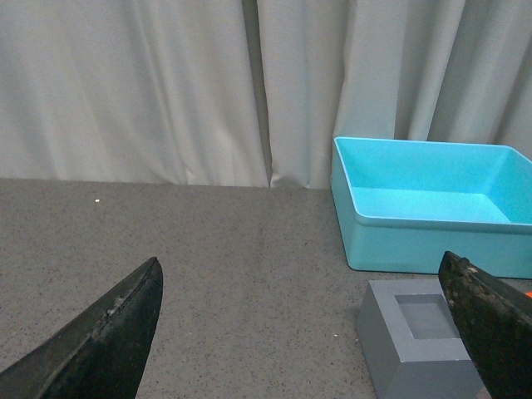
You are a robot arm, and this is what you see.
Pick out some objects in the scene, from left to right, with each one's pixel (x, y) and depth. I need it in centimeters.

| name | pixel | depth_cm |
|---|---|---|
| gray curtain | [224, 92] | 55.6 |
| light blue plastic bin | [401, 204] | 60.8 |

